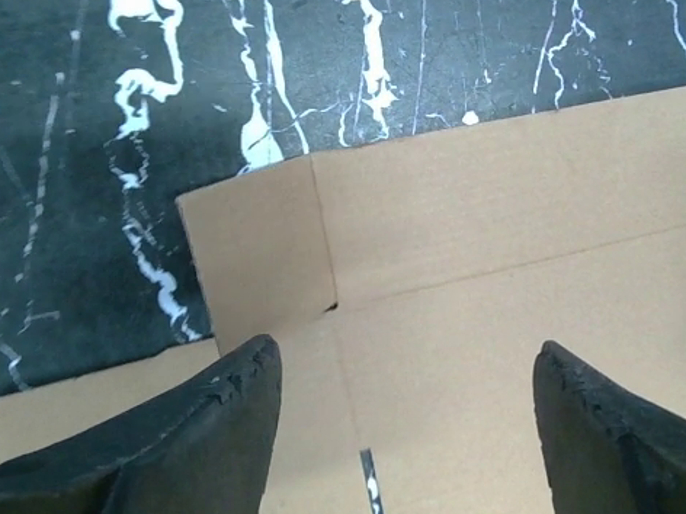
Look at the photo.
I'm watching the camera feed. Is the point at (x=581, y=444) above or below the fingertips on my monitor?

below

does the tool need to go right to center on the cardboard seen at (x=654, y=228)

yes

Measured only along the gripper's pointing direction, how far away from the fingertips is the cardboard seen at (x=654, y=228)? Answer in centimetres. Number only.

10.5

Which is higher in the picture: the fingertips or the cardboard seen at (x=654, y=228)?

the cardboard seen at (x=654, y=228)

